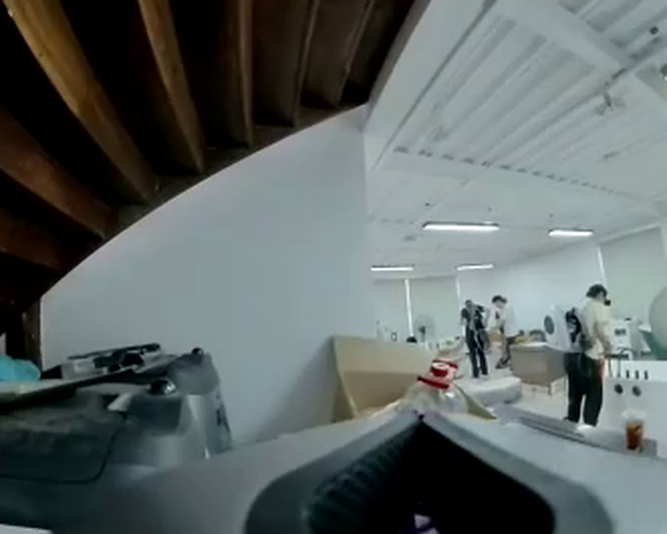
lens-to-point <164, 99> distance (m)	0.9
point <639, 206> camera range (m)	3.1
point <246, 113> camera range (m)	1.3
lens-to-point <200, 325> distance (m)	1.4
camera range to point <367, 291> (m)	1.7
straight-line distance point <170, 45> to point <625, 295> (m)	6.8
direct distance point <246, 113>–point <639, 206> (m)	5.4
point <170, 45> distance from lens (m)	0.8
